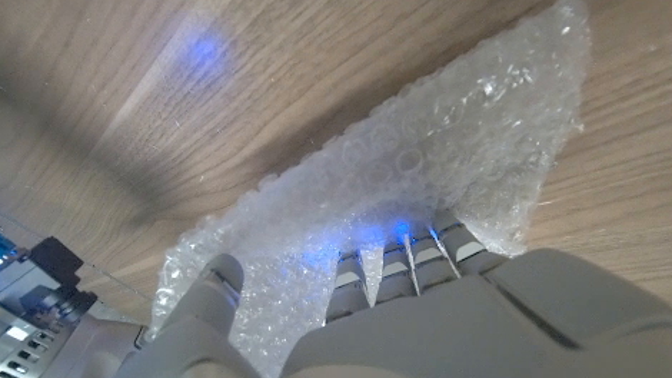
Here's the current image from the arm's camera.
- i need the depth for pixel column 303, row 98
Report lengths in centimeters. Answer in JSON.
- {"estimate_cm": 15.0}
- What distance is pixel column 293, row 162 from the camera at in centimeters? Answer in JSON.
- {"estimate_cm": 17.9}
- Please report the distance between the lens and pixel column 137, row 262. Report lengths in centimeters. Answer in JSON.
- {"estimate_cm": 35.7}
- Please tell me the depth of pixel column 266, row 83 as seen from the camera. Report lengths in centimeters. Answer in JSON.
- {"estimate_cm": 15.3}
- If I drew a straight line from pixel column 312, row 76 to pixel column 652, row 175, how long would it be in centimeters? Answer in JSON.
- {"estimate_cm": 14.2}
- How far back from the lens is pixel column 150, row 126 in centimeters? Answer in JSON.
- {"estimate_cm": 20.0}
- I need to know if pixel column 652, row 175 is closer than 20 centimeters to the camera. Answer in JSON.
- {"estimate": true}
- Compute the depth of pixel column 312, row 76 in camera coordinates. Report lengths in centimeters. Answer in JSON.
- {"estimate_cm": 14.3}
